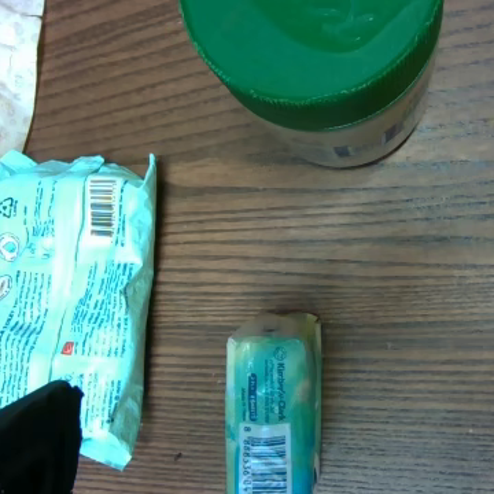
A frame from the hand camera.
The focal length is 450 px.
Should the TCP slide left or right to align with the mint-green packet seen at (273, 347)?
Left

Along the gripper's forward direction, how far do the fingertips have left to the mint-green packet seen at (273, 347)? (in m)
About 0.04 metres

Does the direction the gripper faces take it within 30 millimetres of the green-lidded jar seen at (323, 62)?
No

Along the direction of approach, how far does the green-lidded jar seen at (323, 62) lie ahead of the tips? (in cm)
About 4 centimetres

